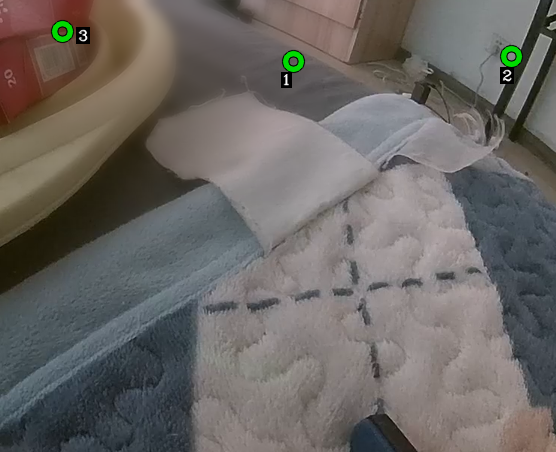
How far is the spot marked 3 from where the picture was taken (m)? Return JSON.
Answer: {"answer_m": 0.141}
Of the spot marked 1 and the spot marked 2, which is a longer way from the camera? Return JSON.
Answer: {"answer": "spot marked 2"}
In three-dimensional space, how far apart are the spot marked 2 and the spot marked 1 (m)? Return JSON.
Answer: {"answer_m": 1.710}
